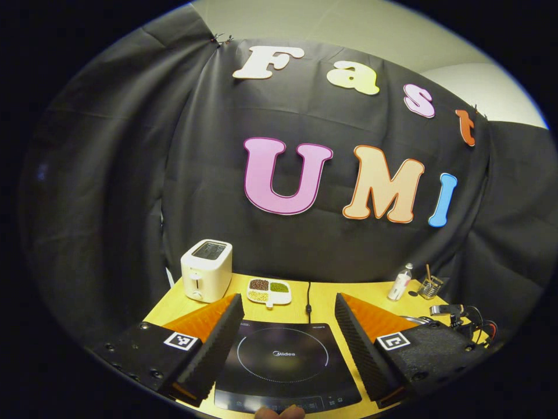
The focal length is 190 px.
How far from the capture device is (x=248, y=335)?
348 mm

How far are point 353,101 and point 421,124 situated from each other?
1.134ft

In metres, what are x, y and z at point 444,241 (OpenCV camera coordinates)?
(0.851, 0.187, 0.660)

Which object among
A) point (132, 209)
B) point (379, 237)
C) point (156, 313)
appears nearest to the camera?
point (156, 313)

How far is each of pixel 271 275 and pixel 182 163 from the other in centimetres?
66.1

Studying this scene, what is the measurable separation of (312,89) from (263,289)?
2.947 feet

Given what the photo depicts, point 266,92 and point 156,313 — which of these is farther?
point 266,92

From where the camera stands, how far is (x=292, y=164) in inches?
25.96

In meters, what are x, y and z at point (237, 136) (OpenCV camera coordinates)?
(-0.163, -0.318, 0.654)

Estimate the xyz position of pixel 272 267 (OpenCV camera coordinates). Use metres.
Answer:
(-0.028, 0.277, 0.751)

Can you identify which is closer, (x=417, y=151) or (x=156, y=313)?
(x=156, y=313)

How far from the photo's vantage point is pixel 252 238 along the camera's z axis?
2.386 feet

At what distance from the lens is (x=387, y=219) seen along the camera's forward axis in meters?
0.666

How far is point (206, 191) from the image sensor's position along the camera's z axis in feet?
2.305

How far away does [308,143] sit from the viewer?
0.637 meters

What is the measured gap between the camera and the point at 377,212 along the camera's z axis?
659 millimetres

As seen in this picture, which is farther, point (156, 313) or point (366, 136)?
point (366, 136)

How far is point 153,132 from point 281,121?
0.513m

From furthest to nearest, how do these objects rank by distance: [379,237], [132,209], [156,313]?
1. [379,237]
2. [132,209]
3. [156,313]

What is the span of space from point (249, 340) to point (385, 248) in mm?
671

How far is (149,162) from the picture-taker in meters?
0.588

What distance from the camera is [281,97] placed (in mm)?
612

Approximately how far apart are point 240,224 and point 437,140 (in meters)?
0.999
